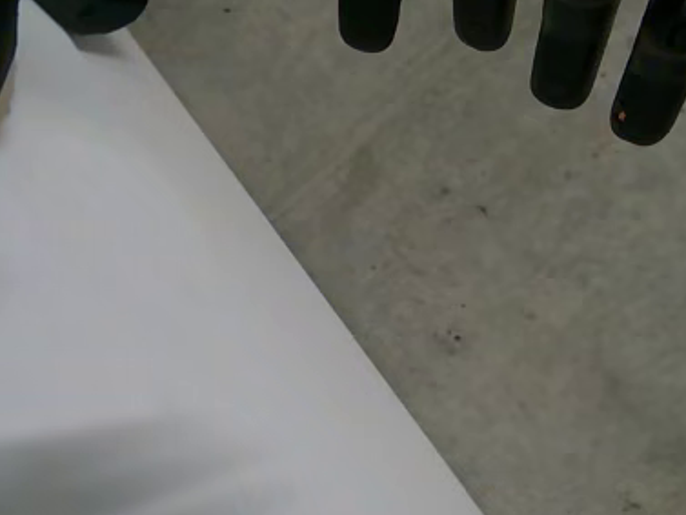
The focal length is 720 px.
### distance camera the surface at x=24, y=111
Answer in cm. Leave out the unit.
44.1

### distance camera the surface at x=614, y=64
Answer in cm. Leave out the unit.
62.3

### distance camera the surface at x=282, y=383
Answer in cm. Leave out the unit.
46.4

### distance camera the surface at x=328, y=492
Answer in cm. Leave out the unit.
40.9

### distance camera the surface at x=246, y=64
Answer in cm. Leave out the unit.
75.9

